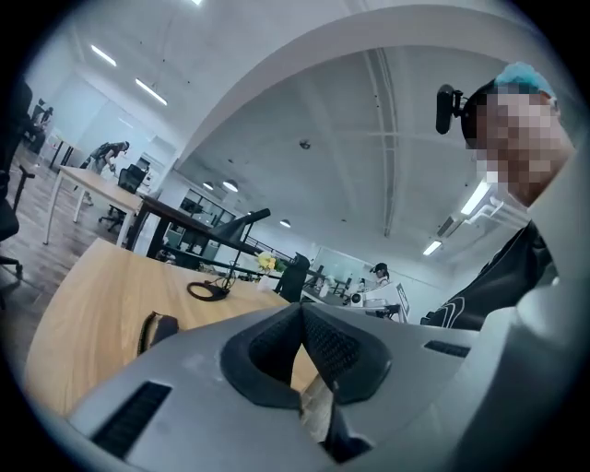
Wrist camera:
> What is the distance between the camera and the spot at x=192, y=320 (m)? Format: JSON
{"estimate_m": 0.357}
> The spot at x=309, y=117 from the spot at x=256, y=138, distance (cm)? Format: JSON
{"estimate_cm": 162.8}
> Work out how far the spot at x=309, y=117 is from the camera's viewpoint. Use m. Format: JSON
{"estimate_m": 2.195}
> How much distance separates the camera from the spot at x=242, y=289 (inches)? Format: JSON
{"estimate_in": 33.5}
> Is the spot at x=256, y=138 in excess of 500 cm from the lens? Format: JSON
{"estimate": false}
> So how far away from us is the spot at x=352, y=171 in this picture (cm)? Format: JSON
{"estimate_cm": 309.1}
